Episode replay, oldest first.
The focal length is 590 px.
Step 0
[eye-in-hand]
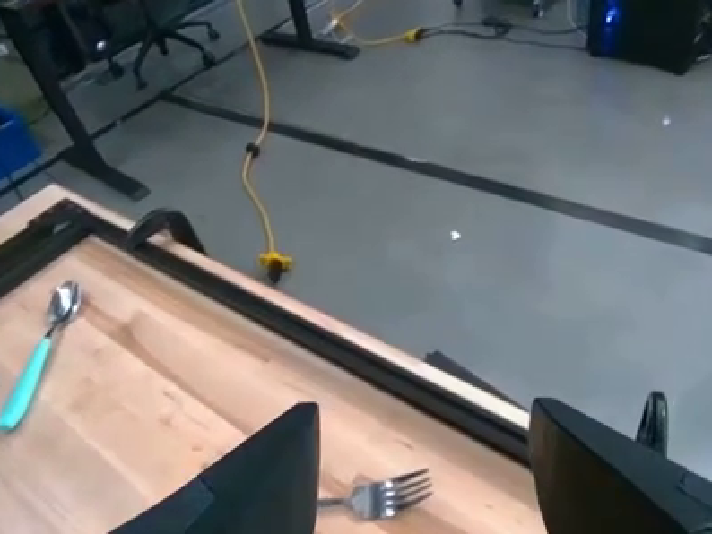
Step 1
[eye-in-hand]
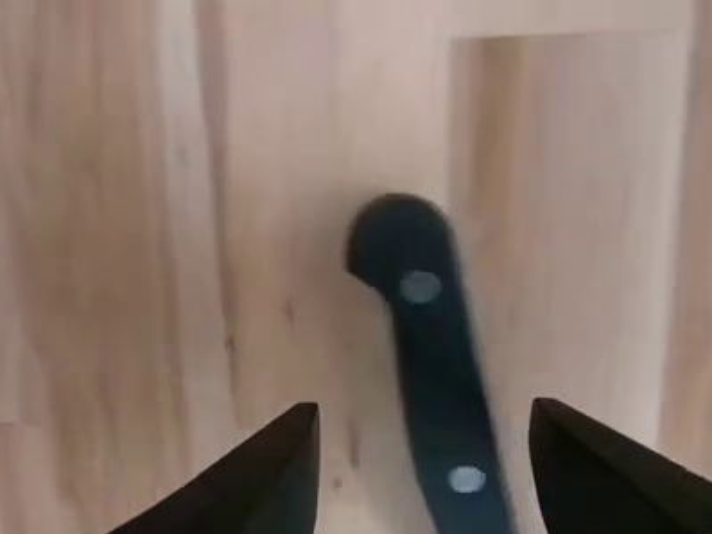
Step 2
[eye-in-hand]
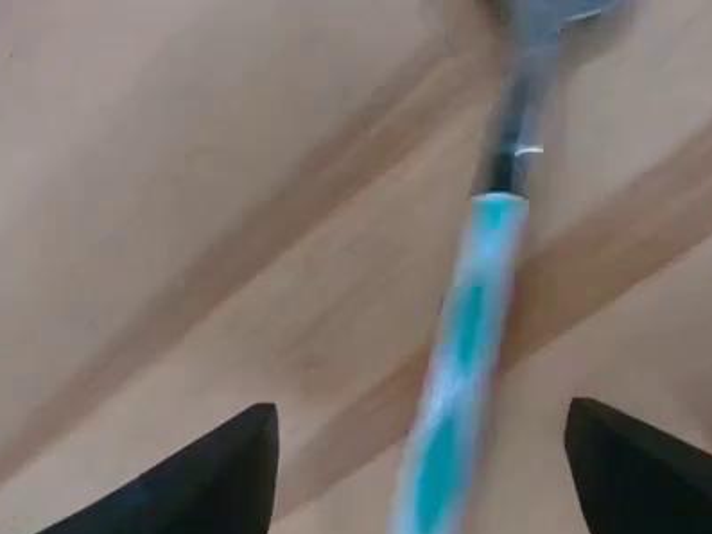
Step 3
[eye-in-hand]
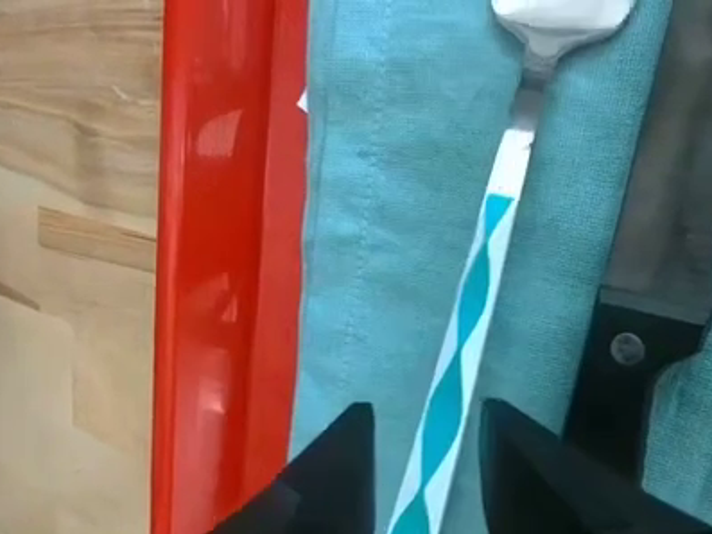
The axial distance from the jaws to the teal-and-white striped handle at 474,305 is one inch.
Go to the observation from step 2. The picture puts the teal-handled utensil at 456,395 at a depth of four inches.
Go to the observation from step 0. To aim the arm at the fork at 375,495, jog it zero inches left and nine inches down.
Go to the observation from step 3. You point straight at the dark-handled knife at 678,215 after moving two inches right and one inch up.
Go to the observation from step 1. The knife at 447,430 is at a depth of five inches.
